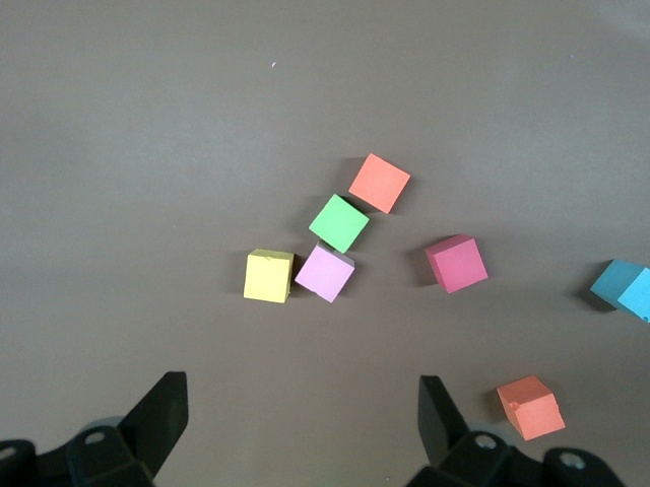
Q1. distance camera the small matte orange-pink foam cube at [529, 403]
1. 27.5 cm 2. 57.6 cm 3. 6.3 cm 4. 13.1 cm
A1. 2.

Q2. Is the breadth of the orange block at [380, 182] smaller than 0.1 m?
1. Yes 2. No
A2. 1.

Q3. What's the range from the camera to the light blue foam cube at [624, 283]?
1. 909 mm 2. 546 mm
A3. 2.

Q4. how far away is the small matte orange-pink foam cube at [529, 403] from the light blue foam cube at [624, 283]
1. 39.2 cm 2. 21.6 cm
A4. 2.

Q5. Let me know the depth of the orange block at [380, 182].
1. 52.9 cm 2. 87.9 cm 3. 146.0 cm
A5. 1.

